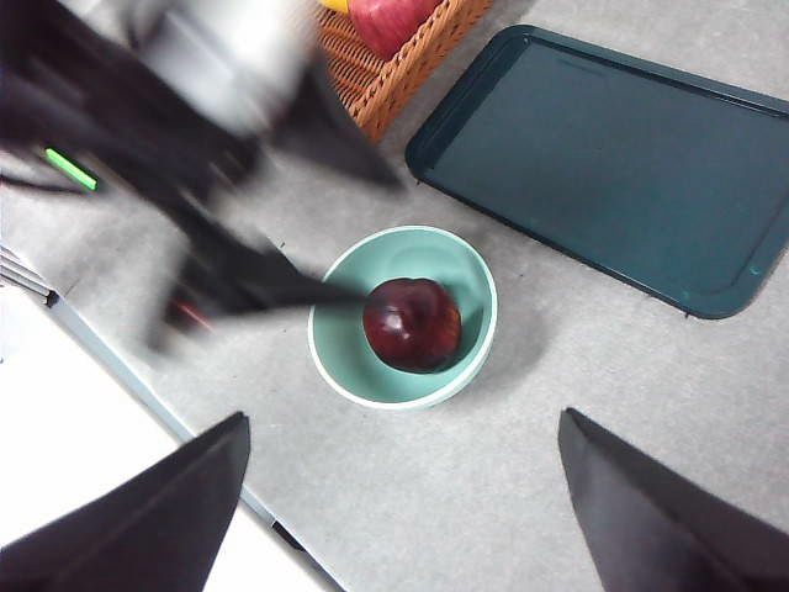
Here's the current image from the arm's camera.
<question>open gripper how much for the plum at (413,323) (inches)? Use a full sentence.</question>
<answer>A grasp on the plum at (413,323) requires a jaw opening of about 2.4 in.</answer>
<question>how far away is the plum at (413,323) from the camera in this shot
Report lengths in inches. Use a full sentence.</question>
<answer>From the viewpoint of this photo, the plum at (413,323) is 12.7 in away.</answer>
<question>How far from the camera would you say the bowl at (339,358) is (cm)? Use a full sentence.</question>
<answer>The distance between the lens and the bowl at (339,358) is 36.0 cm.</answer>
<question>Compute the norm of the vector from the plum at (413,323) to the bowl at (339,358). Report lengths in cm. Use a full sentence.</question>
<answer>Going straight from the plum at (413,323) to the bowl at (339,358) covers 6.5 cm.</answer>
